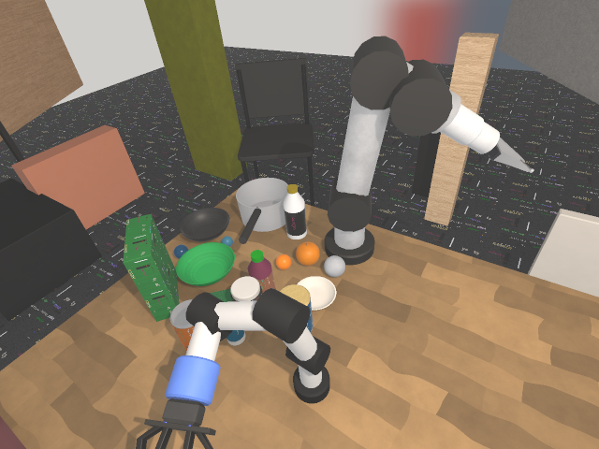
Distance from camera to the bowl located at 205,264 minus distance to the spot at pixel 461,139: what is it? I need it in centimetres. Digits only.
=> 28.9
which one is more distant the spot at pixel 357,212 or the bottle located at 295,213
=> bottle located at 295,213
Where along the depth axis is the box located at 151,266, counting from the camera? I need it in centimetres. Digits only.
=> 75.1
